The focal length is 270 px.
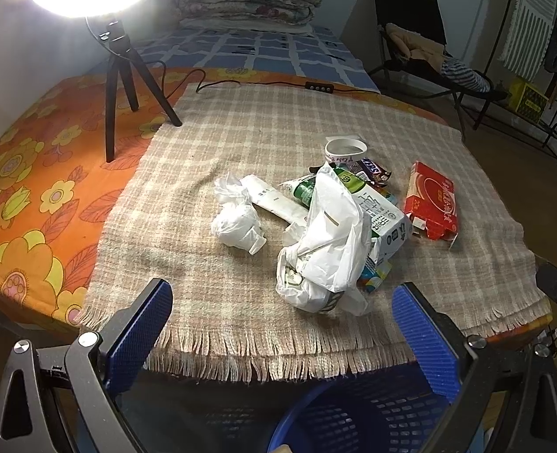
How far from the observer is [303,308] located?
21.8 centimetres

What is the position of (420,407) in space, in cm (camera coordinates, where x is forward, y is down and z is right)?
(28.2, 26.1, 19.8)

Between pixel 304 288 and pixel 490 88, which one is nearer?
pixel 304 288

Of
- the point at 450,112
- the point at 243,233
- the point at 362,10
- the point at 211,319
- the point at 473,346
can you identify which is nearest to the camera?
the point at 473,346

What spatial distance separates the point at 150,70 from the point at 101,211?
0.490 meters

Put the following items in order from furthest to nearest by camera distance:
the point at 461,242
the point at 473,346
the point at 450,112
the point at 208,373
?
the point at 450,112, the point at 461,242, the point at 208,373, the point at 473,346

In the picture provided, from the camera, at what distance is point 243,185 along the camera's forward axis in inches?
12.31

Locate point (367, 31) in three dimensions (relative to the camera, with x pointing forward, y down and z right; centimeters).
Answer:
(140.6, -129.5, 60.5)

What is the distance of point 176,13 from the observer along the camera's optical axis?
0.930 metres

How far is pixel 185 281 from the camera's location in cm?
24.3

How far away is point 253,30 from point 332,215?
125.1cm

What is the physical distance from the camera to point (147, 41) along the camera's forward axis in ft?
2.729

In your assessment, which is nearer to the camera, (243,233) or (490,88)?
(243,233)

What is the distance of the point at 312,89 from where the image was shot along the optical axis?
0.546 metres

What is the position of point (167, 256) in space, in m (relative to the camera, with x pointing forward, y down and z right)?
(0.250, 0.030, -0.108)

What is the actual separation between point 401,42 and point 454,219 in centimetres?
116.9

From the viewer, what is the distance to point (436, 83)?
94.0 cm

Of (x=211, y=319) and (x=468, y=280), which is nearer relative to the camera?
(x=211, y=319)

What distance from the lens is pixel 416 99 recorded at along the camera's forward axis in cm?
150.4

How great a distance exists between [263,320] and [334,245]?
0.093 metres

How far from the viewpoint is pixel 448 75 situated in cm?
85.0

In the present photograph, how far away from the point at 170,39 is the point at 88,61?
378mm

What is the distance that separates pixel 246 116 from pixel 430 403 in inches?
20.59
